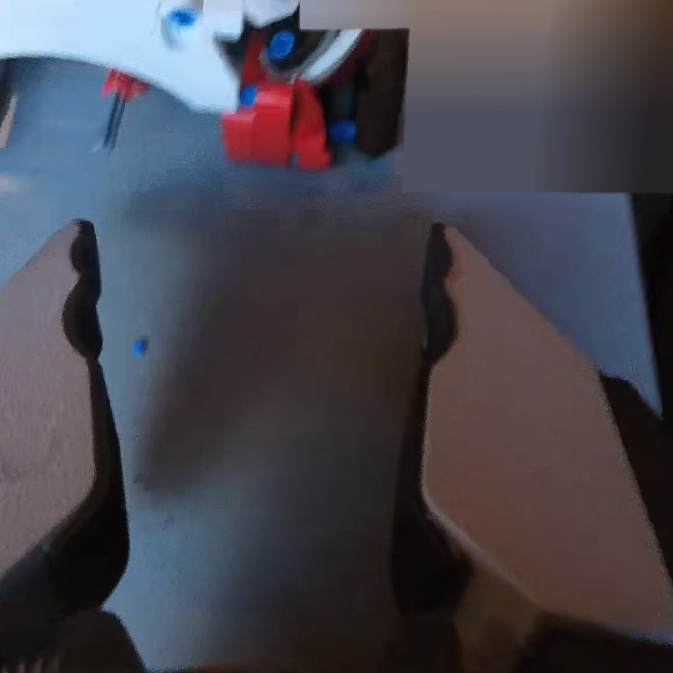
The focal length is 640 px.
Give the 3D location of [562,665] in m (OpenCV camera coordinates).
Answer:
(0.020, 0.029, 0.064)

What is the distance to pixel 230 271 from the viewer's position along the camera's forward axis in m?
0.156

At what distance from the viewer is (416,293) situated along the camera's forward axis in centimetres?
16.1

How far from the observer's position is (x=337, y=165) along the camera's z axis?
16.5 cm

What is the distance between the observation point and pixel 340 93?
0.155 m

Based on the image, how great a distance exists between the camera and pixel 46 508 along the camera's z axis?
70 mm

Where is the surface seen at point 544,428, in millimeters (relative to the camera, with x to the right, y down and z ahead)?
(25, 11, 86)

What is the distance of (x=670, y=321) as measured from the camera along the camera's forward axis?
0.267m

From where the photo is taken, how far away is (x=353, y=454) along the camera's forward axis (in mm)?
151

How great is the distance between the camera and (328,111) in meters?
0.156

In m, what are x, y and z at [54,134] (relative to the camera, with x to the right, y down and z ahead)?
(-0.076, -0.054, 0.158)

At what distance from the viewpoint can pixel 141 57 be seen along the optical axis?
0.122m
